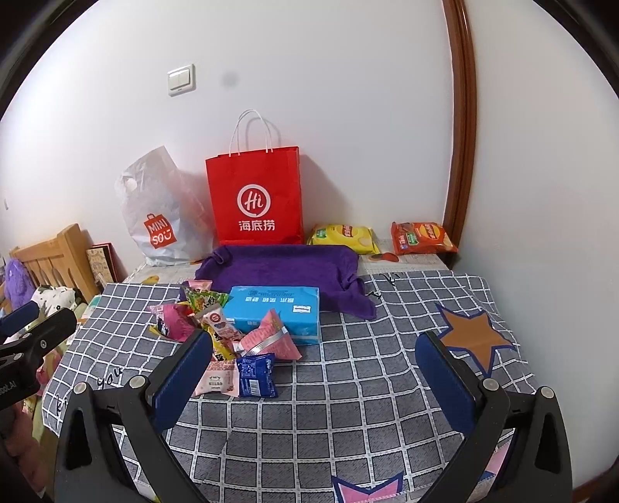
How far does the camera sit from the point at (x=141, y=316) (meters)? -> Roughly 0.401 m.
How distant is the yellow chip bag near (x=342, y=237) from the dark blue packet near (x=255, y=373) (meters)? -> ~0.435 m
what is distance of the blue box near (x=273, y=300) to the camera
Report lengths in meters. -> The depth is 0.369 m.
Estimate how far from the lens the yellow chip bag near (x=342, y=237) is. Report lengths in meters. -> Roughly 0.624 m.
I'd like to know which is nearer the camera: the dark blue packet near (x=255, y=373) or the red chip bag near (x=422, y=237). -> The dark blue packet, I think.
